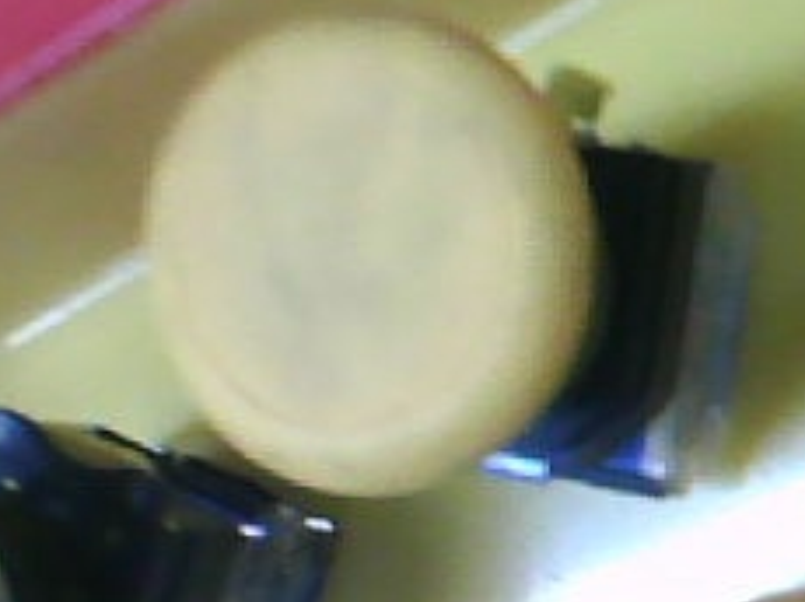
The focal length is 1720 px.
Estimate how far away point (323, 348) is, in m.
0.137
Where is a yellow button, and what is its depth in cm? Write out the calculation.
Pixel: (369, 204)
Opposite edges: (371, 19), (371, 491)
Size in pixels = 491 − 19 = 472 px
Actual size ≈ 3.7 cm
Distance from the camera = focal length × actual size ÷ size in pixels = 1720 × 3.7 ÷ 472 = 13.5 cm
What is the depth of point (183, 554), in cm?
18.7
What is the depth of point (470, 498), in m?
0.214
